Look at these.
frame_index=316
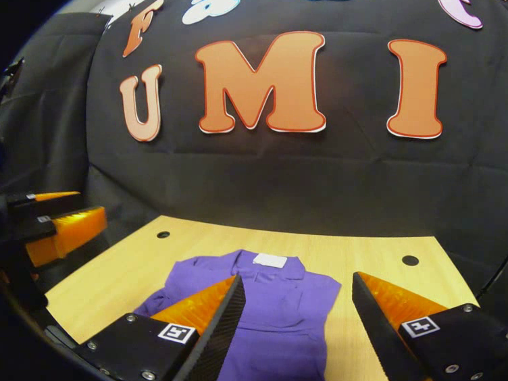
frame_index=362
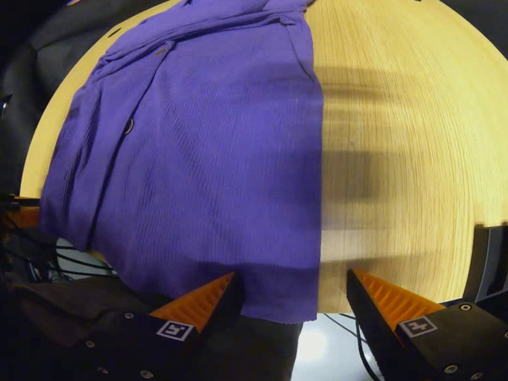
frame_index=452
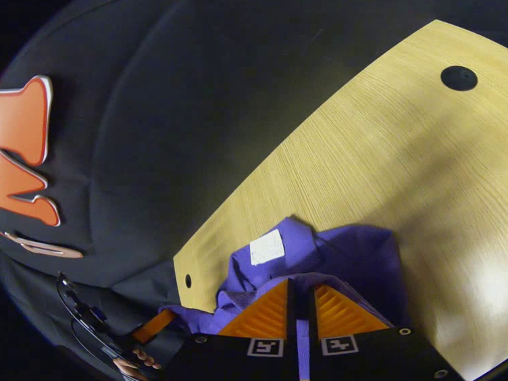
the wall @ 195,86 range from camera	24.0 centimetres
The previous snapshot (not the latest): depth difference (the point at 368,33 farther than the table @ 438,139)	4.1 centimetres
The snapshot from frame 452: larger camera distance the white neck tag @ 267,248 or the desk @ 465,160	The white neck tag
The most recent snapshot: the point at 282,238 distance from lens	32.7 centimetres
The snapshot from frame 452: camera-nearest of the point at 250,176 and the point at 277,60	The point at 277,60
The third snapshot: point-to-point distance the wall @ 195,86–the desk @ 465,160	33.6 centimetres
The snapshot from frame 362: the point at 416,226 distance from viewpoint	12.0 centimetres
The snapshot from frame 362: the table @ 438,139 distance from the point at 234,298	20.7 centimetres
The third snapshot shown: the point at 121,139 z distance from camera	26.6 centimetres
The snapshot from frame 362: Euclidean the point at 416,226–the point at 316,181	8.3 centimetres
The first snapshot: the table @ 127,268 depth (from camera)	54.4 centimetres
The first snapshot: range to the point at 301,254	60.4 centimetres
